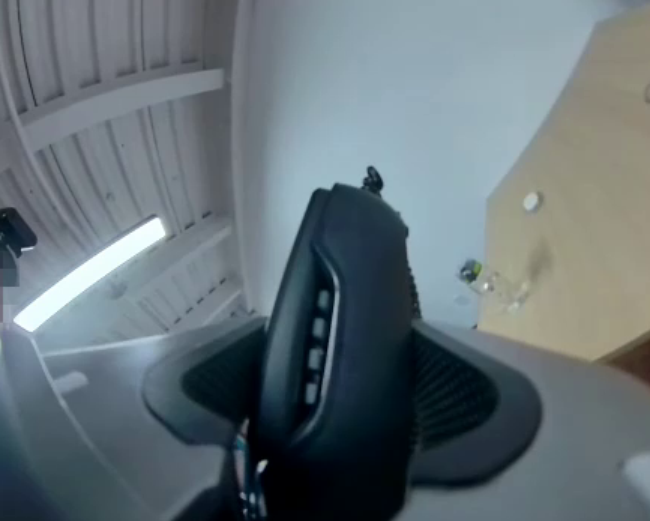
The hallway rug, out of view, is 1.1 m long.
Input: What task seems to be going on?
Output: The task isn't clear, but the gripper is near a wooden table with a few small items on it.
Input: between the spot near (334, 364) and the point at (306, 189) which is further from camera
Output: It's the point at (306, 189).
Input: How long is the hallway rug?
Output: The hallway rug is 1.1 m long.
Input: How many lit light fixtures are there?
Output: There is one lit light fixture.
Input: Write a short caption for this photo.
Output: A black gripper in a room with a wooden table and a white beamed ceiling.
